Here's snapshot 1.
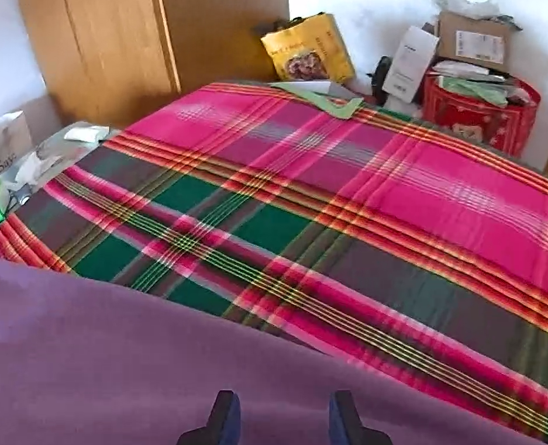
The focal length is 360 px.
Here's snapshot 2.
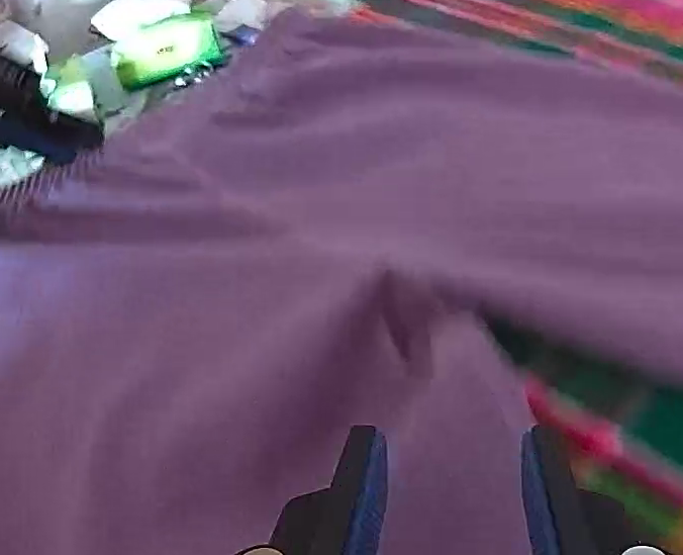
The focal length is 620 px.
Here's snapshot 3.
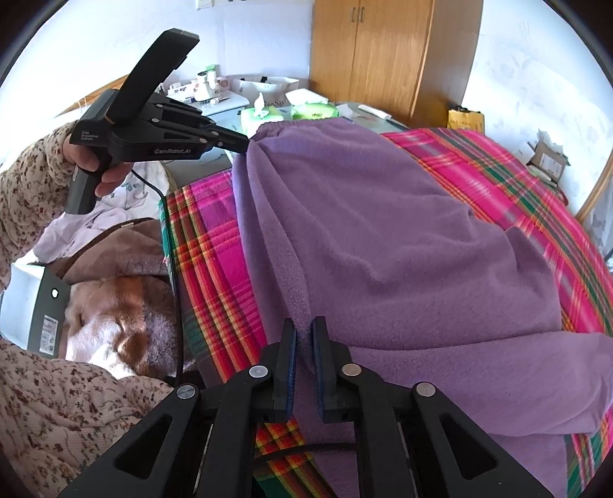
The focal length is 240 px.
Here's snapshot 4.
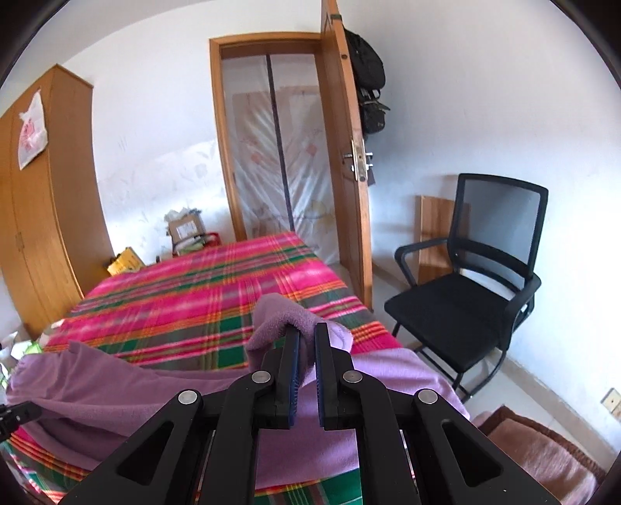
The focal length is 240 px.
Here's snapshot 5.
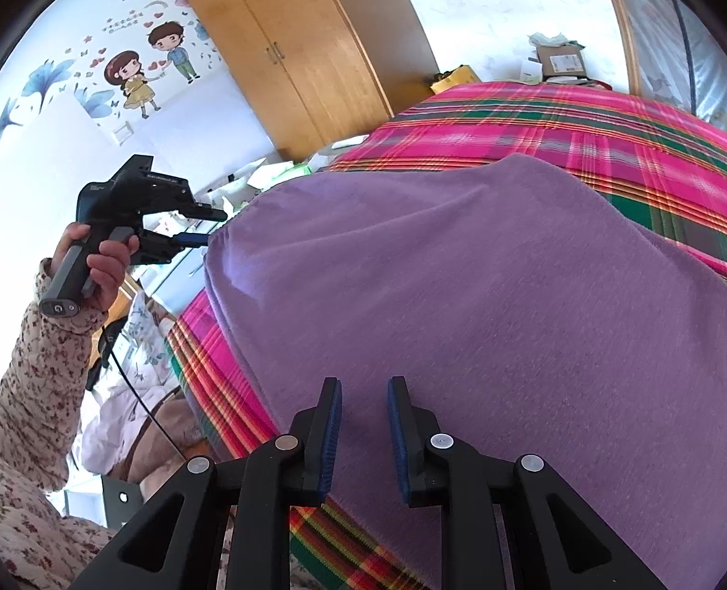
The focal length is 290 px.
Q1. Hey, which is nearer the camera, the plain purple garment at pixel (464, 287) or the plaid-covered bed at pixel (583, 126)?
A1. the plain purple garment

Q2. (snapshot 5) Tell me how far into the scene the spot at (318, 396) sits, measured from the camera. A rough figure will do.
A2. 14 cm

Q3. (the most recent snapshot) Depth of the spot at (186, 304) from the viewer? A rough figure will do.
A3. 91 cm

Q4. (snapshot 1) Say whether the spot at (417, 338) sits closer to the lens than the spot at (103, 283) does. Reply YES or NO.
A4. YES

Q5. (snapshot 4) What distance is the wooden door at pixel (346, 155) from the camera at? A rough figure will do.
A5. 94 cm

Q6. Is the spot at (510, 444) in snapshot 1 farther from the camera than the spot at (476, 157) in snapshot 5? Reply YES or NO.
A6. NO

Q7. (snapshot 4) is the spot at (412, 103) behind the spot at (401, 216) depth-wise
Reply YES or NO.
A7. NO

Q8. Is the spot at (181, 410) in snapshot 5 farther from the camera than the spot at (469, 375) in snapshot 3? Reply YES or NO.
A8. YES

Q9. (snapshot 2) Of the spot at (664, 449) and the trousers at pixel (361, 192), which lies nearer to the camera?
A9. the spot at (664, 449)

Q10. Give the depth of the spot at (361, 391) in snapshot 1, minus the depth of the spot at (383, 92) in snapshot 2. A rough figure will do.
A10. -21 cm

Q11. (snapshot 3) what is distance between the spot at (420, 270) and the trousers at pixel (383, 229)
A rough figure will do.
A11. 5 cm

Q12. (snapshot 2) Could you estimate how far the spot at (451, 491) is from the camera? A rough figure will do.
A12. 18 cm

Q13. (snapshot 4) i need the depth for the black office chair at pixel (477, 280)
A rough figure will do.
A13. 91 cm

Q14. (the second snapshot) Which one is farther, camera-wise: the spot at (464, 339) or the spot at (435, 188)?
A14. the spot at (435, 188)

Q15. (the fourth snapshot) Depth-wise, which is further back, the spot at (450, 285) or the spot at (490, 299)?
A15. the spot at (450, 285)

